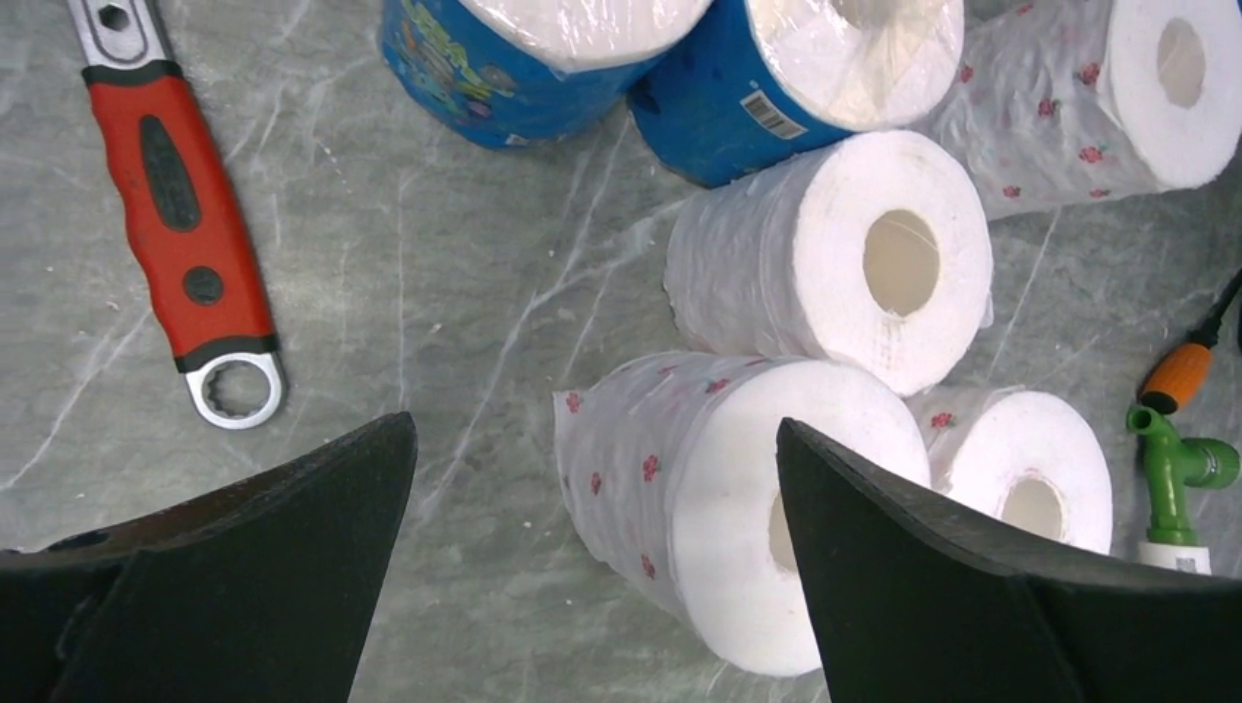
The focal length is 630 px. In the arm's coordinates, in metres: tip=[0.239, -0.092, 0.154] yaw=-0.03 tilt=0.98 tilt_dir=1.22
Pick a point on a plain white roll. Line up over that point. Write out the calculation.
Plain white roll: at (829, 255)
Going straight down, the gripper lands at: (471, 398)
Error right in the picture ~ 0.106 m
Error up in the picture ~ 0.055 m
Picture right, in the arm's axes = (cos(yaw), sin(yaw)) = (cos(-0.03), sin(-0.03)) = (1.000, -0.030)
Picture up, in the arm's axes = (-sin(yaw), cos(yaw)) = (0.030, 1.000)
Move = error right * picture right + error up * picture up = 0.106 * (1.000, -0.030) + 0.055 * (0.030, 1.000) = (0.108, 0.052) m
Goal = tip + move = (0.239, -0.092) + (0.108, 0.052) = (0.347, -0.040) m
Length of the move = sqrt(0.108**2 + 0.052**2) = 0.120 m
Lined up to begin with (within 0.02 m)? 0.120 >= 0.02, so no
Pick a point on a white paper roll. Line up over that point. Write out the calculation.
White paper roll: at (665, 435)
Going straight down, the gripper lands at: (471, 398)
Error right in the picture ~ 0.046 m
Error up in the picture ~ -0.009 m
Picture right, in the arm's axes = (cos(yaw), sin(yaw)) = (cos(-0.03), sin(-0.03)) = (1.000, -0.030)
Picture up, in the arm's axes = (-sin(yaw), cos(yaw)) = (0.030, 1.000)
Move = error right * picture right + error up * picture up = 0.046 * (1.000, -0.030) + (-0.009) * (0.030, 1.000) = (0.046, -0.010) m
Goal = tip + move = (0.239, -0.092) + (0.046, -0.010) = (0.285, -0.102) m
Length of the move = sqrt(0.046**2 + (-0.010)**2) = 0.047 m
Lined up to begin with (within 0.02 m)? 0.047 >= 0.02, so no
